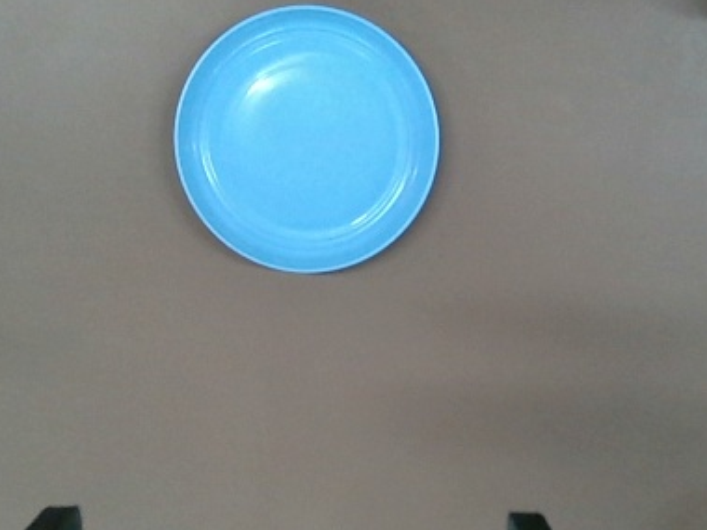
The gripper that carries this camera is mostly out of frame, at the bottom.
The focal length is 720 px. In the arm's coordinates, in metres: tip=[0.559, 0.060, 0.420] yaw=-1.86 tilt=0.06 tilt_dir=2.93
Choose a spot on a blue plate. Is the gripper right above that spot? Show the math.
Blue plate: at (304, 123)
Going straight down, the gripper lands at: (327, 250)
Offset right in the picture ≈ -0.016 m
Offset up in the picture ≈ 0.099 m
Picture right, in the arm's axes = (cos(yaw), sin(yaw)) = (cos(-1.86), sin(-1.86)) = (-0.285, -0.958)
Picture up, in the arm's axes = (-sin(yaw), cos(yaw)) = (0.958, -0.285)
Move = offset right × picture right + offset up × picture up = -0.016 × (-0.285, -0.958) + 0.099 × (0.958, -0.285) = (0.099, -0.013) m
Target = tip + move = (0.559, 0.060) + (0.099, -0.013) = (0.658, 0.047) m
Length of the move = √(0.099² + (-0.013)²) = 0.100 m
Lined up (within 0.02 m)? 0.100 ≥ 0.02, so no
